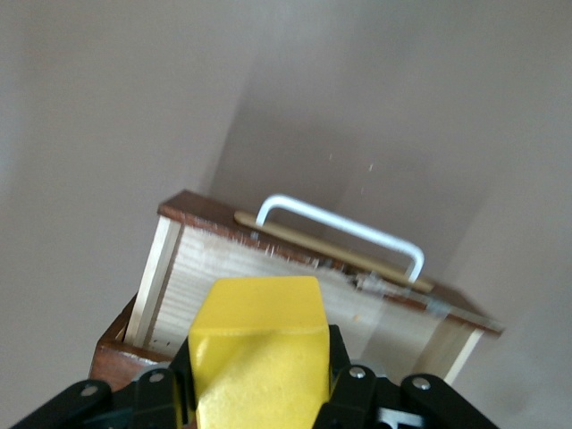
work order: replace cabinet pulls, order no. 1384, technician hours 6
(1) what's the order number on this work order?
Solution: order no. 1384
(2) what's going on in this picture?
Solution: a yellow block sits between black gripper fingers in front of a wooden, drawer-like object with a white handle, against a plain grey background.
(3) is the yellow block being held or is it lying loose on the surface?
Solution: it looks like it's held between the black gripper fingers.
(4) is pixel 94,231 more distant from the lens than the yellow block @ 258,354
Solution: yes
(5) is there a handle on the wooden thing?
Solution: yes, there's a white handle attached to it.
